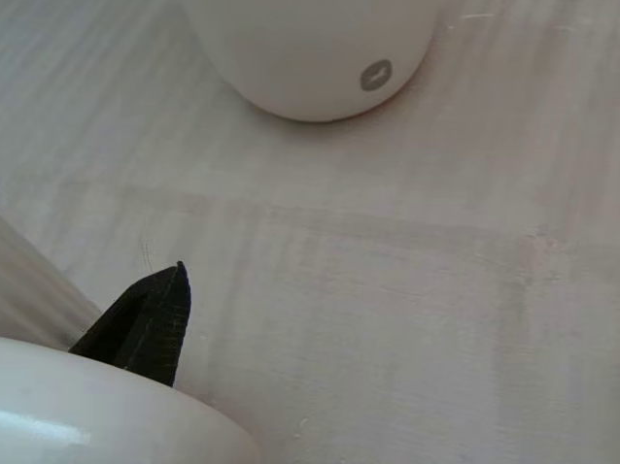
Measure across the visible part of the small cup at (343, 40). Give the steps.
Actual size ≈ 6.6 cm
Edge pixels: (199, 40), (430, 40)
Size in pixels = 430 - 199 = 231 px
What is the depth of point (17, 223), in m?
0.18
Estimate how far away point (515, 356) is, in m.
0.15
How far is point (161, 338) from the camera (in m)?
0.10
